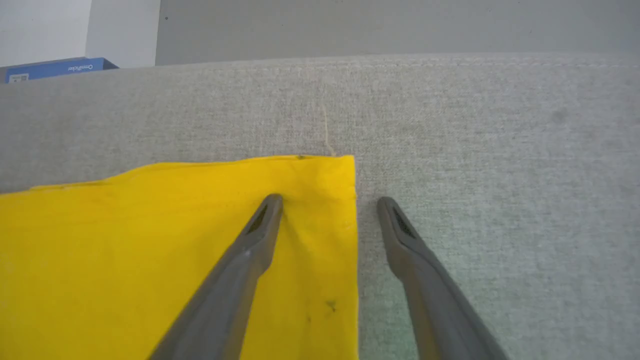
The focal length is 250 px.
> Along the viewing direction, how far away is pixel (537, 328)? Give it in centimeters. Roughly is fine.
10 centimeters
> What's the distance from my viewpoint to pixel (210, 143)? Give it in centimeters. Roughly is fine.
12 centimeters
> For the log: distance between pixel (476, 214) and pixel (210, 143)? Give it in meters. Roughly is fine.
0.13 meters
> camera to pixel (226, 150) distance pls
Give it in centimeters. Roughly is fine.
12 centimeters
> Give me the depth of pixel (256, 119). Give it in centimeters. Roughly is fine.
12 centimeters
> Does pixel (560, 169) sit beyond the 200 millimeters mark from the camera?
No
